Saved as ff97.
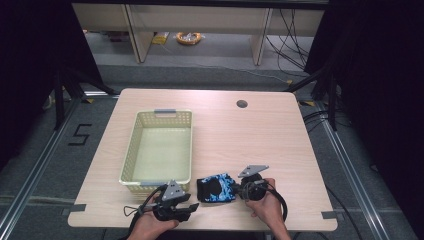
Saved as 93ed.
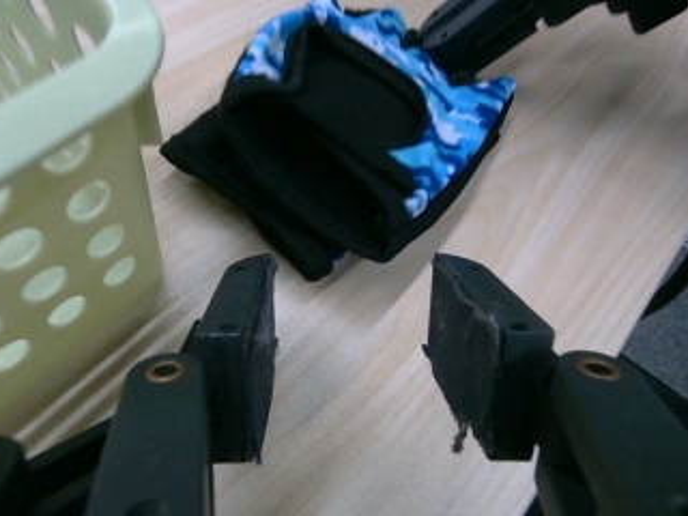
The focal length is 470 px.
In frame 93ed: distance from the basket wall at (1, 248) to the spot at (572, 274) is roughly one hundred sixty-six millimetres
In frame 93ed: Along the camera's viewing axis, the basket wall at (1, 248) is seventy-five millimetres out.
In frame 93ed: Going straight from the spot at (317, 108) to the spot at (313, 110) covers three millimetres.
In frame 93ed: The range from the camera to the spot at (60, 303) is one hundred one millimetres.
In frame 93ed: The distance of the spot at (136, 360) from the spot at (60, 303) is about thirty millimetres.
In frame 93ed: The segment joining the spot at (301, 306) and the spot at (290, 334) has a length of ten millimetres.
